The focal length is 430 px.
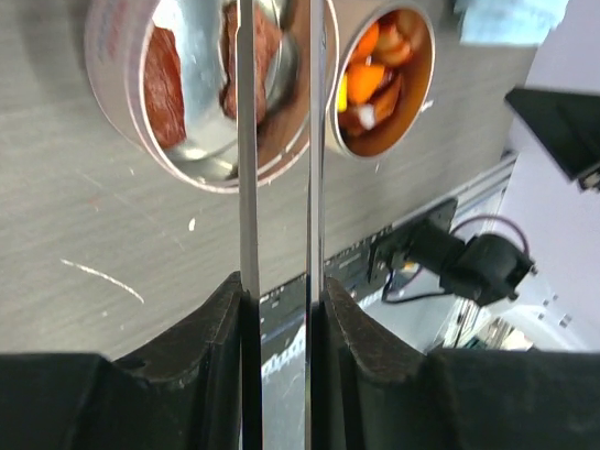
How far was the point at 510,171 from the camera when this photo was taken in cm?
79.5

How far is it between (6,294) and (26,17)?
161mm

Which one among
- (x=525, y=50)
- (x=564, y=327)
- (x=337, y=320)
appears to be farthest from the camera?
(x=525, y=50)

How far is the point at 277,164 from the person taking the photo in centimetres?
29.1

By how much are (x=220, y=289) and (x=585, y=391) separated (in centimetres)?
10.1

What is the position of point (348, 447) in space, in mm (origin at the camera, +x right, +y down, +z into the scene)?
(7, 34, 65)

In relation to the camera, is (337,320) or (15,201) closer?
(337,320)

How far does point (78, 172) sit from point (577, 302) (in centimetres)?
83.9

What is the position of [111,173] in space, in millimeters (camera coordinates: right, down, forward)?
(-121, -33, 274)

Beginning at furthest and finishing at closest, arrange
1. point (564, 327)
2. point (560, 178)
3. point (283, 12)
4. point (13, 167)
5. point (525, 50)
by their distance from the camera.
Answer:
point (560, 178) → point (525, 50) → point (564, 327) → point (283, 12) → point (13, 167)

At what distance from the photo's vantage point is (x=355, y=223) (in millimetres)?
509

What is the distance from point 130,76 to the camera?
0.687 ft

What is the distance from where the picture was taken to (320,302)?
0.115m

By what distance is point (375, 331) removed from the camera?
9.3 cm

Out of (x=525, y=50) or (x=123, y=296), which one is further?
(x=525, y=50)

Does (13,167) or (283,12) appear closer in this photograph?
(13,167)

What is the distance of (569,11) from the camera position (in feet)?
2.082

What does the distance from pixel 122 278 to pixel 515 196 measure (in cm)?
72.2

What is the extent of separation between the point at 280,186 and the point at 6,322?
0.759ft

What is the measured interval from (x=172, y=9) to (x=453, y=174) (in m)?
0.490

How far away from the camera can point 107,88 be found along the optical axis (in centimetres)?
22.9

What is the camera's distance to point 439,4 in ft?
1.432

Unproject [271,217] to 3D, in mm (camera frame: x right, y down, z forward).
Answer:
(-27, -7, 400)
